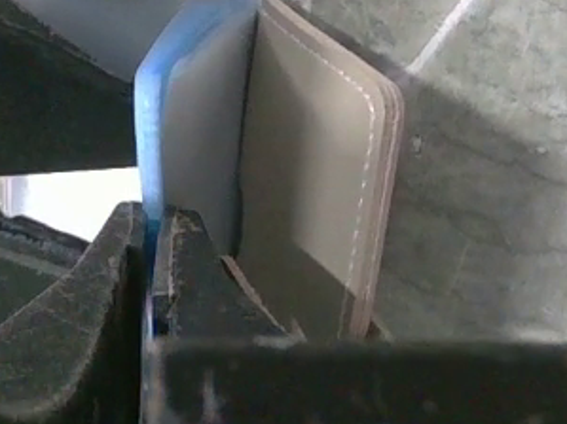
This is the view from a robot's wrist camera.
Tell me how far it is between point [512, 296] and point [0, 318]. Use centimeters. The distance is about 9.8 centimeters.
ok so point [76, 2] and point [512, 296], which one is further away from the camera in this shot Looks like point [76, 2].
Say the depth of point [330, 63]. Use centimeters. I'd say 15.9 centimeters.
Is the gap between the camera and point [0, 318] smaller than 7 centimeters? no
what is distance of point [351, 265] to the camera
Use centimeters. Close to 16.5 centimeters.
